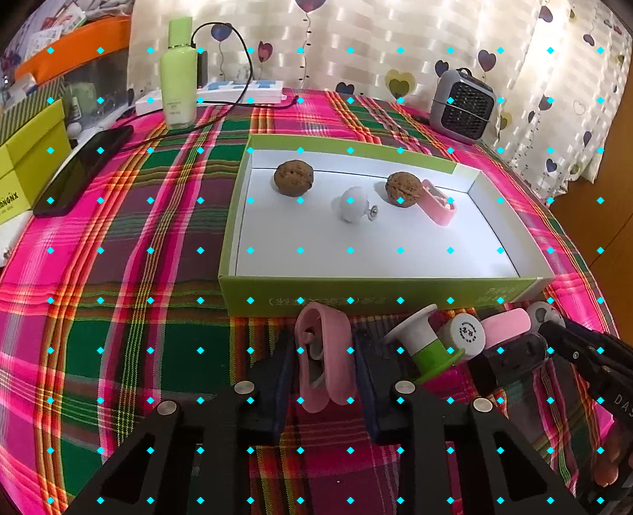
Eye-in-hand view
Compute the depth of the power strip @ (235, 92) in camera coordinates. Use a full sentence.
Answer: Along the camera's viewing axis, the power strip @ (235, 92) is 0.327 meters out.
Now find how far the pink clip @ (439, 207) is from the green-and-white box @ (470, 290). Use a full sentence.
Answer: The straight-line distance between the green-and-white box @ (470, 290) and the pink clip @ (439, 207) is 0.091 meters.
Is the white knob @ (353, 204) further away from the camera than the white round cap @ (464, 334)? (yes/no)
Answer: Yes.
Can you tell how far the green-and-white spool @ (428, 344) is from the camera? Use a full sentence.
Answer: From the look of it, the green-and-white spool @ (428, 344) is 0.111 meters from the camera.
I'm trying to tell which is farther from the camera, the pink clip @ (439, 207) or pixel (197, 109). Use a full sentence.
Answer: Out of the pink clip @ (439, 207) and pixel (197, 109), the one further from the camera is pixel (197, 109).
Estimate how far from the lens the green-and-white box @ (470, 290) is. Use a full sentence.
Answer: From the viewpoint of this photo, the green-and-white box @ (470, 290) is 0.133 meters away.
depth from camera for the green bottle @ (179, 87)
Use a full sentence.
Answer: Along the camera's viewing axis, the green bottle @ (179, 87) is 0.232 meters out.
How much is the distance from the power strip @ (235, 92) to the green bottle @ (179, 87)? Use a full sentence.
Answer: The power strip @ (235, 92) and the green bottle @ (179, 87) are 0.114 meters apart.
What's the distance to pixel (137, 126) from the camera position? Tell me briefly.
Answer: The picture puts pixel (137, 126) at a depth of 0.282 meters.
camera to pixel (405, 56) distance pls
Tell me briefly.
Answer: The z-distance from the camera to pixel (405, 56) is 0.426 meters.
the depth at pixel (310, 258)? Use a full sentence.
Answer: From the look of it, pixel (310, 258) is 0.162 meters from the camera.
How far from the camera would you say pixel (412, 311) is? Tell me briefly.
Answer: Pixel (412, 311) has a depth from the camera of 0.145 meters.
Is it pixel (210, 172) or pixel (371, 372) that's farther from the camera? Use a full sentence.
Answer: Between pixel (210, 172) and pixel (371, 372), the one lying at greater depth is pixel (210, 172).
